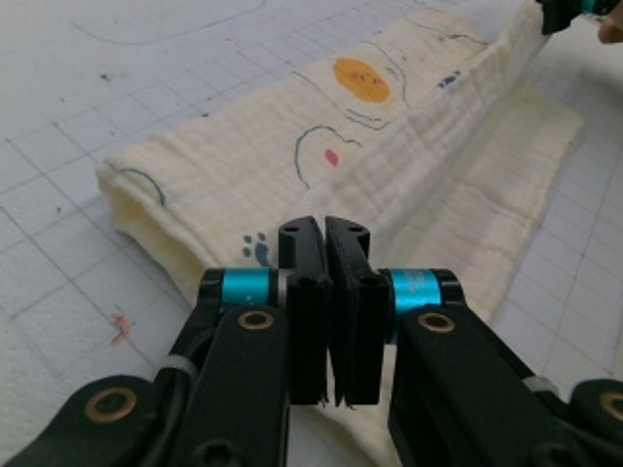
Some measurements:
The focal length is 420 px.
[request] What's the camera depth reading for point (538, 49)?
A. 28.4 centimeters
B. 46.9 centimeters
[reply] A. 28.4 centimeters
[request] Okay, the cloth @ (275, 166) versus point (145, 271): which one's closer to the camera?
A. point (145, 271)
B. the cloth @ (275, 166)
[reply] A. point (145, 271)
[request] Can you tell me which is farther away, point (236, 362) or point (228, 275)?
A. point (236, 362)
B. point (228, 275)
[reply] B. point (228, 275)
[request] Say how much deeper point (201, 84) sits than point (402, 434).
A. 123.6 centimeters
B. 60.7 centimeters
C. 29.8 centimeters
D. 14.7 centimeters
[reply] D. 14.7 centimeters
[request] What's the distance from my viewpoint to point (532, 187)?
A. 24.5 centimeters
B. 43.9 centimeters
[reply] A. 24.5 centimeters
